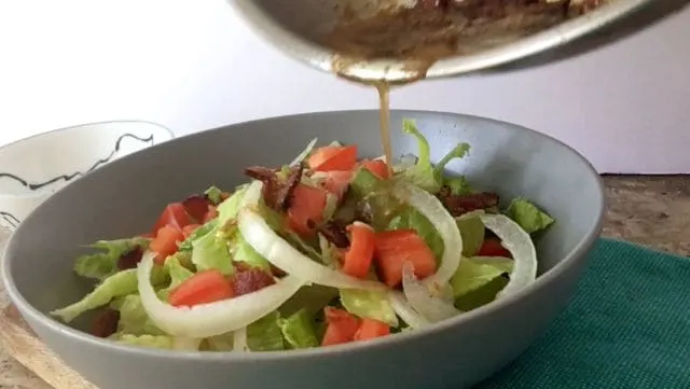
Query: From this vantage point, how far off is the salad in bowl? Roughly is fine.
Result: about 23 inches
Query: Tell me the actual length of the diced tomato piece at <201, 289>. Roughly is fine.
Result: about 1 inch
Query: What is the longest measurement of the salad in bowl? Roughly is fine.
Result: about 7 inches
